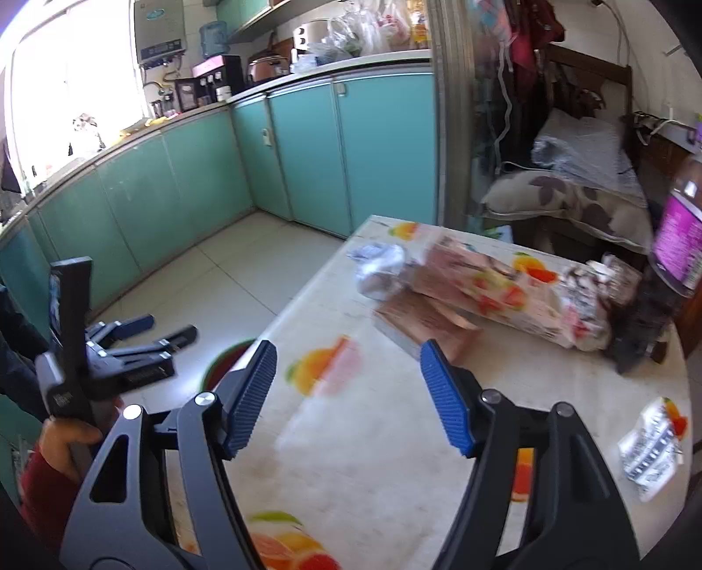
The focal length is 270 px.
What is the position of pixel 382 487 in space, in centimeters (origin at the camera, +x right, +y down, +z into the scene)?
(2.3, 14.6, 14.2)

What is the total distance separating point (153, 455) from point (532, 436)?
11.8cm

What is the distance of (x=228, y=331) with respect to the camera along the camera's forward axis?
34.34 inches

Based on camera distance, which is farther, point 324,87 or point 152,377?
point 324,87

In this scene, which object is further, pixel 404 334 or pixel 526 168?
pixel 526 168

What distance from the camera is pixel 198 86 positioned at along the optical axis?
1251mm

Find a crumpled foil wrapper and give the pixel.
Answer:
[377,268]

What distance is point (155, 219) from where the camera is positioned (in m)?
1.16

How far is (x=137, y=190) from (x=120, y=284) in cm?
52.5

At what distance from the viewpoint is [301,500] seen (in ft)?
0.45

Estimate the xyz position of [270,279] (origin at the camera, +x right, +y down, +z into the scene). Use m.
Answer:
(-0.326, 0.017, 1.078)

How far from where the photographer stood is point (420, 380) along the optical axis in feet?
0.68

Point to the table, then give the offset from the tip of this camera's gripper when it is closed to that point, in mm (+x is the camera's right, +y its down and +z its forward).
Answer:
(351, 461), offset (0, 97, 31)

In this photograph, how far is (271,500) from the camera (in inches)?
5.34

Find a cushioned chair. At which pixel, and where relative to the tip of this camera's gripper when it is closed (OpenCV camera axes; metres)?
[571,193], offset (0.504, -0.222, 0.311)

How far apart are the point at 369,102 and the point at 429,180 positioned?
1.027 feet

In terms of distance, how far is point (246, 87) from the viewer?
4.367 ft

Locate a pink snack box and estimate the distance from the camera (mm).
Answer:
(492,290), 189 mm

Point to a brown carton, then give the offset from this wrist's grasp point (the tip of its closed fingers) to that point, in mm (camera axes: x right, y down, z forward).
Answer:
(421,325), offset (62, 7, 96)

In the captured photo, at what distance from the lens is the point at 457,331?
8.42 inches

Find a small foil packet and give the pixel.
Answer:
[650,447]

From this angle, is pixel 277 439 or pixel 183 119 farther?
pixel 183 119

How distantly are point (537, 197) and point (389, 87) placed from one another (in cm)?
50.7
